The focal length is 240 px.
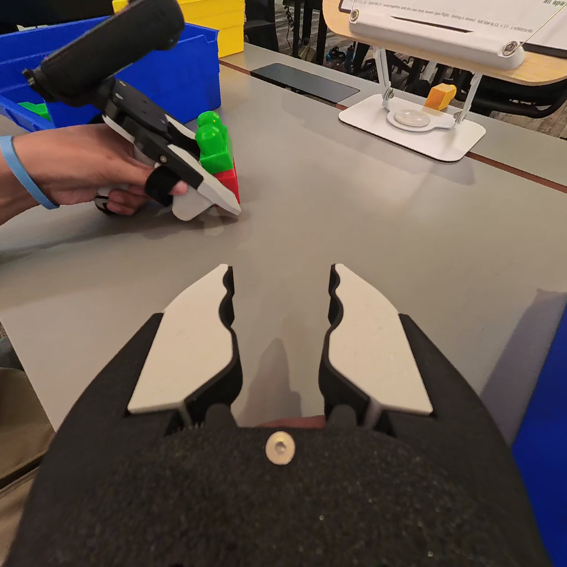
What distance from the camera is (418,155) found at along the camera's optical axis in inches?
14.96

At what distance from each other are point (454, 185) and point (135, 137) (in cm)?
39.2

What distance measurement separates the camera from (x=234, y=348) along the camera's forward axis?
0.250ft

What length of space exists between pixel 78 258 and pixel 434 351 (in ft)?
1.05

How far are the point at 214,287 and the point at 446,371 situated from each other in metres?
0.09

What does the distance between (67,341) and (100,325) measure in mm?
26

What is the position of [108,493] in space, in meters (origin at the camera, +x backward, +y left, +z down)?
(-0.043, 0.032, 0.038)

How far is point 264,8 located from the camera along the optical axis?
113.7 cm

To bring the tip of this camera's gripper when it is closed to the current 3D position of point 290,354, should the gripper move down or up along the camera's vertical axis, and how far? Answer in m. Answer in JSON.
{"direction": "down", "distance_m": 0.070}

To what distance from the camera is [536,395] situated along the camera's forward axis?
0.18 meters

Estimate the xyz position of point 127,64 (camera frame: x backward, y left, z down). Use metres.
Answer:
(-0.189, 0.124, -0.174)

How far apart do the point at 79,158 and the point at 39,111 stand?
0.919 feet

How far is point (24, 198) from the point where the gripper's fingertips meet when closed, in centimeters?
25.6

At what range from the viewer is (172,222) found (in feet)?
0.94

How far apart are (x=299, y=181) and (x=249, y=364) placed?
0.26 meters

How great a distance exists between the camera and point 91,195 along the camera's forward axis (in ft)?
0.81

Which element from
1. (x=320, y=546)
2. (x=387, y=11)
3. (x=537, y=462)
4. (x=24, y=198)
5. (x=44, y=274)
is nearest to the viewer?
(x=320, y=546)

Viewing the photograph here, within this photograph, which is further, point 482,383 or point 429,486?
point 482,383

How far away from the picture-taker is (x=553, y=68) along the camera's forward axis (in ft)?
0.81

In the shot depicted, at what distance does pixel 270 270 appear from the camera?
249mm

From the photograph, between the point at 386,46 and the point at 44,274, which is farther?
the point at 386,46

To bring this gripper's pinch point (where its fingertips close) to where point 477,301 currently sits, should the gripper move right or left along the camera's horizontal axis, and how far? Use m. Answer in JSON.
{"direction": "right", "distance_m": 0.190}

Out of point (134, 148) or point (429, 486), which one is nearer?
point (429, 486)

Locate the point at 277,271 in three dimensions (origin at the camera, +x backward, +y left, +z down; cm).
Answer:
(-24.8, 0.6, -1.2)

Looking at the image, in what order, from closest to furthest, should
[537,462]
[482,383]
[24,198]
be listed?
[537,462] < [482,383] < [24,198]

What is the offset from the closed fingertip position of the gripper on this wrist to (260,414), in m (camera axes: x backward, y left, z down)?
(-0.032, 0.017, 0.106)

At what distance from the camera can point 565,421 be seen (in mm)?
140
